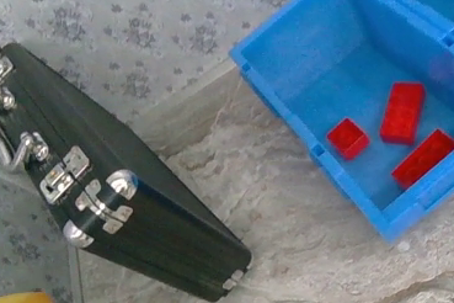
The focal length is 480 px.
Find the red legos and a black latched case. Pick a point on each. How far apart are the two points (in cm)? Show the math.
Red legos: pixel (401, 112), depth ≈ 49.3 cm
Black latched case: pixel (103, 190), depth ≈ 33.3 cm
Difference in the image plane ≈ 25.1 cm
Depth difference = 49.3 − 33.3 = 16.0 cm
Distance = √(difference in the image plane² + depth difference²) = √(25.1² + 16.0²) = 29.8 cm
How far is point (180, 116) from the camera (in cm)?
66.2
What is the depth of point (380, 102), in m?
0.532
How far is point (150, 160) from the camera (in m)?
0.528
